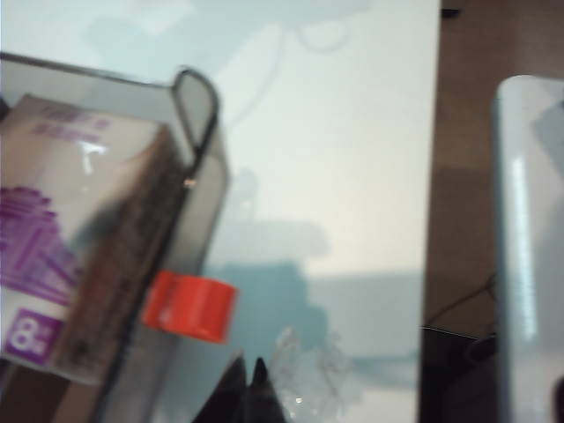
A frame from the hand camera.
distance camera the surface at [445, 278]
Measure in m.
1.124
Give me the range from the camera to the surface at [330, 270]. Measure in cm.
28.9
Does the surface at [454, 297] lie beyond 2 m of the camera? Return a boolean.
false
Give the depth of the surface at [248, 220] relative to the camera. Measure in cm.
30.9
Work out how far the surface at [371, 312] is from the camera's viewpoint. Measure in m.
0.275
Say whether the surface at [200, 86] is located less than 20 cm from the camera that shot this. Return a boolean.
true
